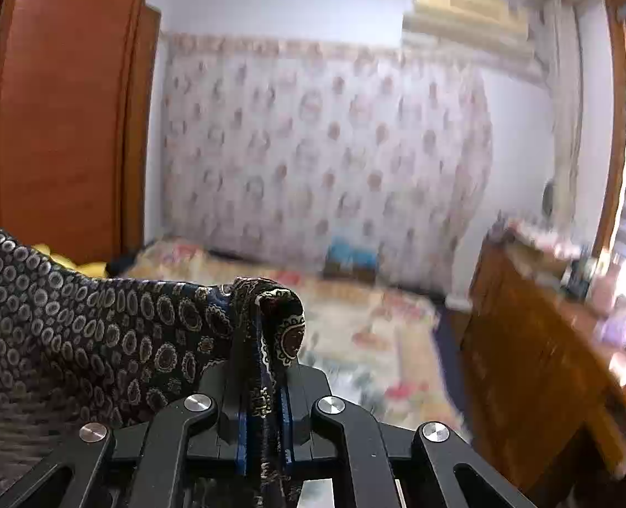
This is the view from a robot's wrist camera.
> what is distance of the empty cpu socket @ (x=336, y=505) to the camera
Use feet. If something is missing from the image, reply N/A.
N/A
> Point to the bed, then give the depth in feet. If something is missing from the image, reply N/A.
(x=358, y=324), 4.4 feet
> What's the distance to the tall reddish-brown wooden wardrobe from the camera position (feet)? If something is missing from the image, reply N/A.
That's 2.3 feet.
